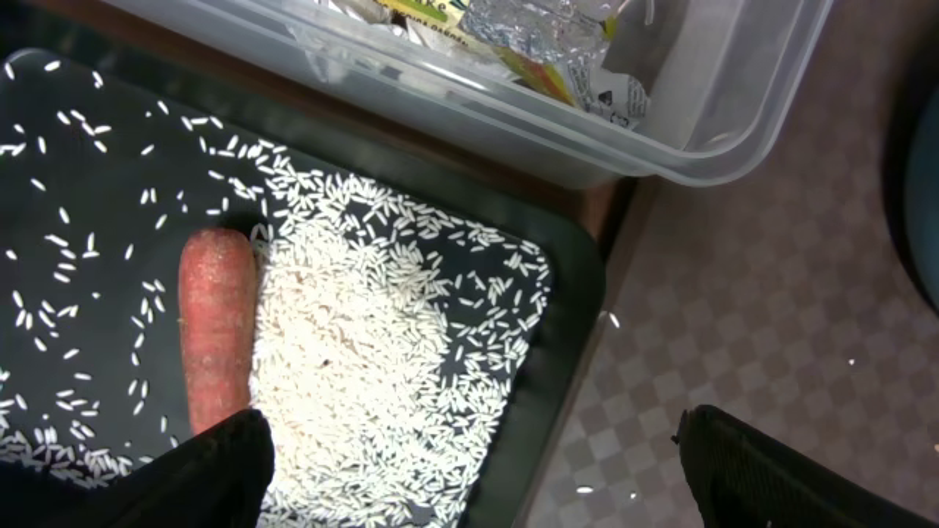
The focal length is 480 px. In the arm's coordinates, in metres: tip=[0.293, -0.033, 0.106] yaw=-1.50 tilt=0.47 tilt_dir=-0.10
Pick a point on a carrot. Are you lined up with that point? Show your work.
Carrot: at (216, 263)
Going straight down, the gripper lands at: (447, 344)
Gap right in the image ≈ -0.088 m
Gap up in the image ≈ 0.034 m
Image right, in the arm's axes = (cos(yaw), sin(yaw)) = (cos(-1.50), sin(-1.50)) = (0.071, -0.997)
Image up, in the arm's axes = (-sin(yaw), cos(yaw)) = (0.997, 0.071)
Move = gap right * image right + gap up * image up = -0.088 * (0.071, -0.997) + 0.034 * (0.997, 0.071) = (0.028, 0.090) m
Goal = tip + move = (0.293, -0.033) + (0.028, 0.090) = (0.321, 0.057) m
Length of the move = sqrt(0.028^2 + 0.090^2) = 0.094 m
Lined up (within 0.02 m)? 0.094 >= 0.02, so no
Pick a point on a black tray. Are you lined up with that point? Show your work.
Black tray: at (34, 30)
Going straight down, the gripper lands at: (447, 344)
Gap right in the image ≈ -0.170 m
Gap up in the image ≈ 0.128 m
Image right, in the arm's axes = (cos(yaw), sin(yaw)) = (cos(-1.50), sin(-1.50)) = (0.071, -0.997)
Image up, in the arm's axes = (-sin(yaw), cos(yaw)) = (0.997, 0.071)
Move = gap right * image right + gap up * image up = -0.170 * (0.071, -0.997) + 0.128 * (0.997, 0.071) = (0.116, 0.179) m
Goal = tip + move = (0.293, -0.033) + (0.116, 0.179) = (0.409, 0.146) m
Length of the move = sqrt(0.116^2 + 0.179^2) = 0.213 m
Lined up (within 0.02 m)? 0.213 >= 0.02, so no
